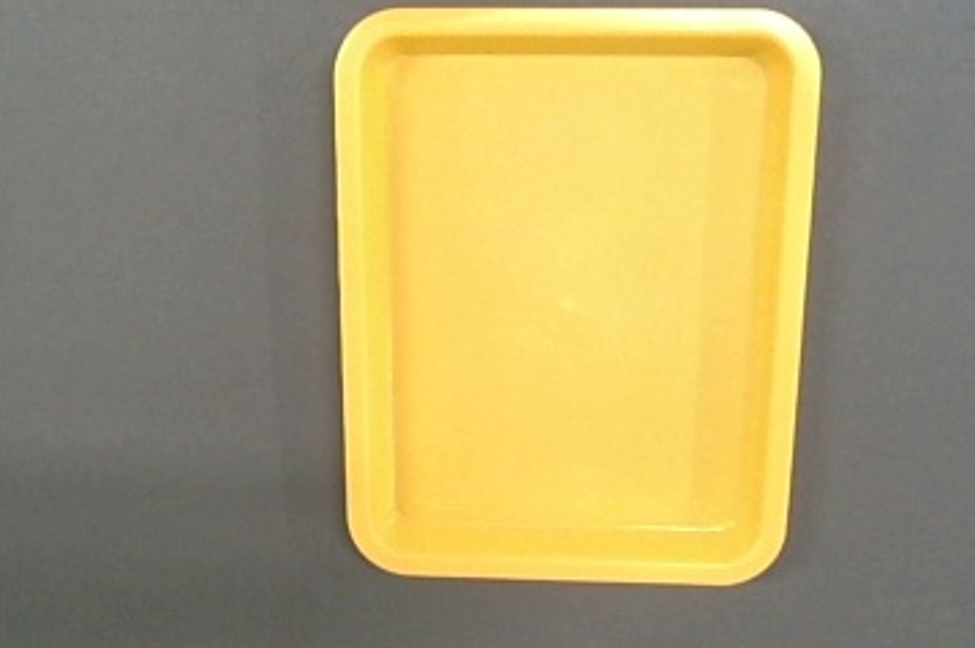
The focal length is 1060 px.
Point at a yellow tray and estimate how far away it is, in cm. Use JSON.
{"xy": [576, 189], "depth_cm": 61.5}
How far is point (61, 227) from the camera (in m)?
0.649
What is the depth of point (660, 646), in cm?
68.4
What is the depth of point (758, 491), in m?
0.636
